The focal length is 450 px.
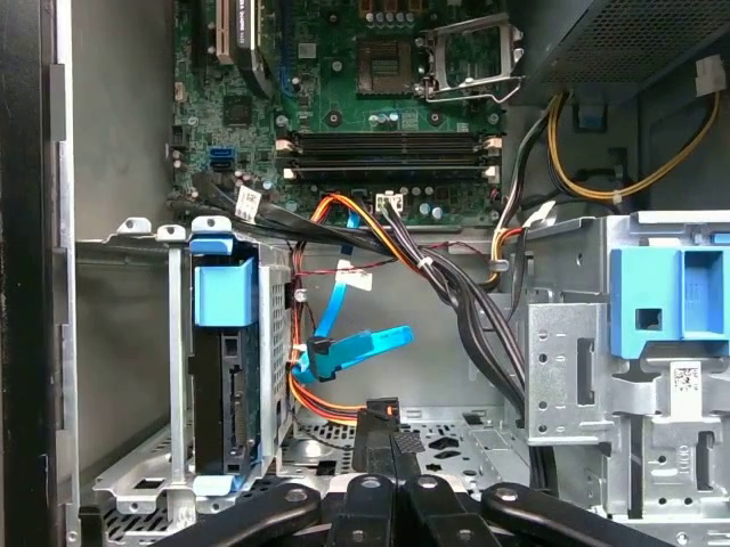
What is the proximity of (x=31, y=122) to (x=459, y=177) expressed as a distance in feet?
0.820

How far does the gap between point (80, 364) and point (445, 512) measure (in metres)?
0.207

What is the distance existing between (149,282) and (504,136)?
279 mm

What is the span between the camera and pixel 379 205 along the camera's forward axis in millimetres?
313

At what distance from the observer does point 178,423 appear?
20.0cm

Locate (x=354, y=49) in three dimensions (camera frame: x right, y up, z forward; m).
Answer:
(-0.006, 0.170, 0.334)

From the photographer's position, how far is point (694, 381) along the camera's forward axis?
190 mm

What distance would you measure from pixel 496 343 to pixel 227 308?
15.7 cm

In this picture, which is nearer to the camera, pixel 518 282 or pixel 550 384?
pixel 550 384

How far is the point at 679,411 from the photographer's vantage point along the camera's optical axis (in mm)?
190

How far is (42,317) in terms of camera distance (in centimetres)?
18.0

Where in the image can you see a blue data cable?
[354,349]

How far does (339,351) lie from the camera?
0.253 meters

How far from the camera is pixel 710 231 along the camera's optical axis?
0.188 metres

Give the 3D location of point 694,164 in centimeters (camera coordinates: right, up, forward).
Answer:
(20.6, 7.1, 27.8)

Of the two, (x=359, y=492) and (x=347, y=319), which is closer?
(x=359, y=492)

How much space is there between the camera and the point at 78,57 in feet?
0.749

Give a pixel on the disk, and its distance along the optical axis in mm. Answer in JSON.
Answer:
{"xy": [221, 394], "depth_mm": 203}
